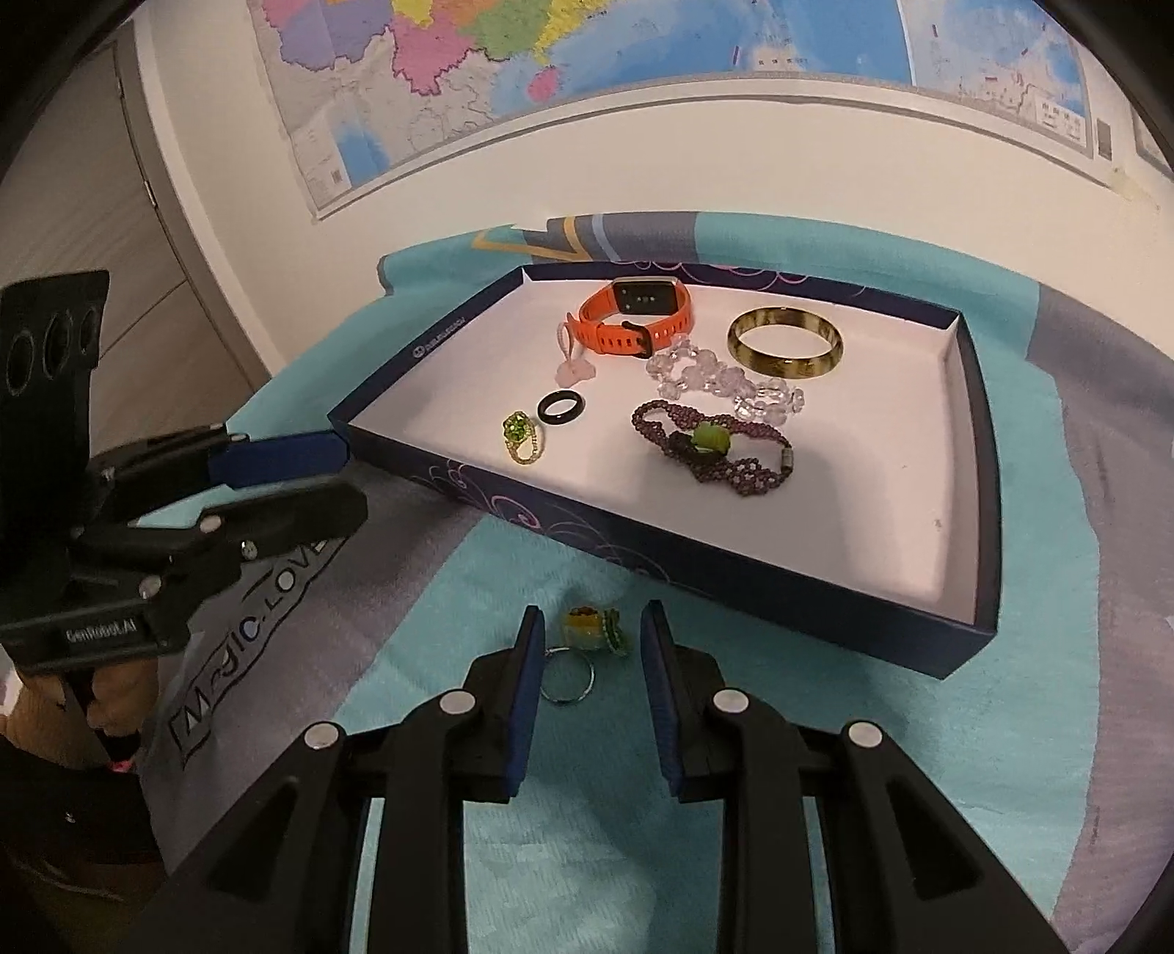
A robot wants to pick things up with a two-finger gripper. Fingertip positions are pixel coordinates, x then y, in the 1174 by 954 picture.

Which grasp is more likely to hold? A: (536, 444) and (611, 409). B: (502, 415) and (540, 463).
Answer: B

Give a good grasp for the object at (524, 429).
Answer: [[482, 451], [553, 414]]

